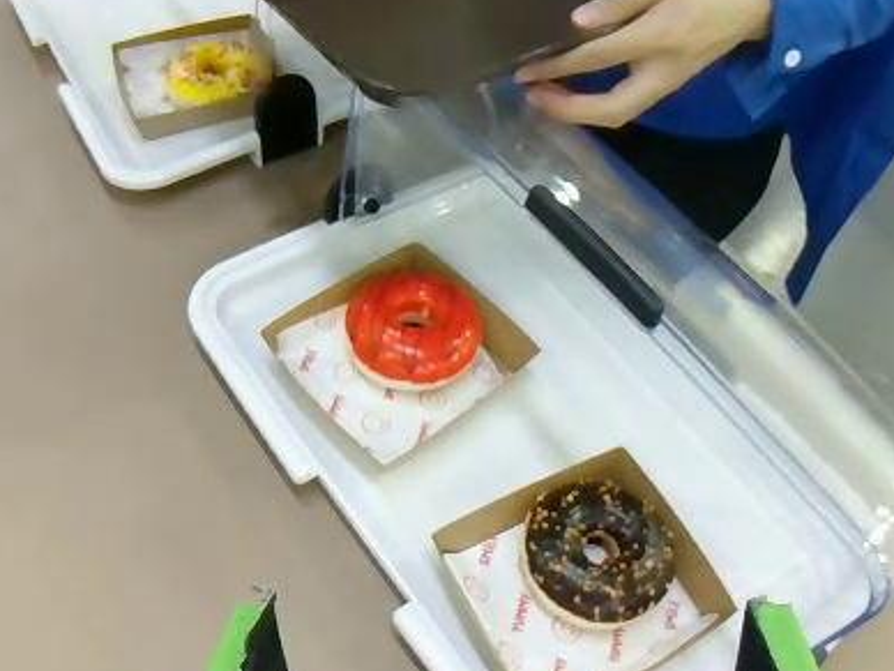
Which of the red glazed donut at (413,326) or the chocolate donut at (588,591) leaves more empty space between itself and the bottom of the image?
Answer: The red glazed donut.
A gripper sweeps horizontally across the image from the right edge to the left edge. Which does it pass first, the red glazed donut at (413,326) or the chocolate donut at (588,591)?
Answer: The chocolate donut.
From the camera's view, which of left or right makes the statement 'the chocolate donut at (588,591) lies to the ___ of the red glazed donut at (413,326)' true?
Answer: Right.
